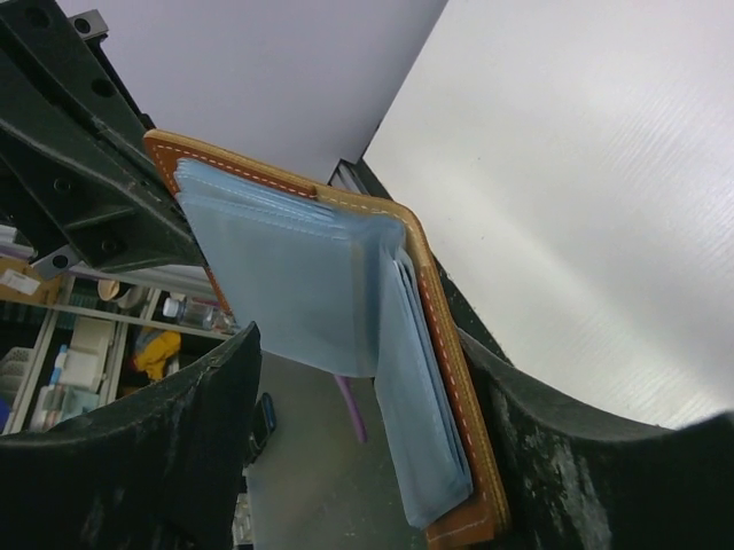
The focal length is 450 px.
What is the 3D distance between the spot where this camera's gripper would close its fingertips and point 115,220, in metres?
0.117

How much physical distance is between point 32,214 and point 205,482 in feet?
0.520

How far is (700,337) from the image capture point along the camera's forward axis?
0.868 feet

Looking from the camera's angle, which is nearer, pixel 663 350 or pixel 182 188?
pixel 182 188

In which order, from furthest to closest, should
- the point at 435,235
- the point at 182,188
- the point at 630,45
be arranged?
the point at 435,235
the point at 630,45
the point at 182,188

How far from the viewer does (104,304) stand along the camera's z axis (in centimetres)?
242.5

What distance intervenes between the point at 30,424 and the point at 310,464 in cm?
199.4

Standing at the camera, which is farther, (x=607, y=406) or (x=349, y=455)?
(x=349, y=455)

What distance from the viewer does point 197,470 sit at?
9.3 cm

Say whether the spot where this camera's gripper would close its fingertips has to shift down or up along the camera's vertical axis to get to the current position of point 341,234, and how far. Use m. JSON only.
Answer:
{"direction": "up", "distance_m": 0.031}

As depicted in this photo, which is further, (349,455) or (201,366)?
(349,455)

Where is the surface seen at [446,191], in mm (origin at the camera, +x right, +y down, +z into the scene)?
(85, -95, 502)

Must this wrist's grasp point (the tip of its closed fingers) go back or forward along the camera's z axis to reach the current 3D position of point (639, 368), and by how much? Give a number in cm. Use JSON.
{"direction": "forward", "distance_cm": 14.0}

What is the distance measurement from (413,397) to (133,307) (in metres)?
2.692

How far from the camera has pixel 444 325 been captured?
0.105 metres

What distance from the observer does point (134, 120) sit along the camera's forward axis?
0.170 m

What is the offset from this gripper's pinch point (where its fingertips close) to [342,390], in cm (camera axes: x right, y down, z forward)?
(-2.9, 12.4, 42.4)

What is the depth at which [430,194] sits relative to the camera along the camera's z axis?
526 millimetres

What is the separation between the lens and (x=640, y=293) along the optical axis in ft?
0.981

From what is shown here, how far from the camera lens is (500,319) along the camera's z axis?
39.5 centimetres

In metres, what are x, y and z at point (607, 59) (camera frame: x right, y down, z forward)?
(0.195, -0.179, 0.365)

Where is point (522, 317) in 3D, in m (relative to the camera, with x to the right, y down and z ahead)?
(0.127, 0.034, 0.376)

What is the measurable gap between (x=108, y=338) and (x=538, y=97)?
2630mm

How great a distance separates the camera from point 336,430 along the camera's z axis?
0.572 m

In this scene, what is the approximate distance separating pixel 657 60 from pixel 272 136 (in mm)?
526

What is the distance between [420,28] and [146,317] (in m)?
2.281

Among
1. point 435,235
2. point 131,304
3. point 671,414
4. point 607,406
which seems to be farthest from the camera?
point 131,304
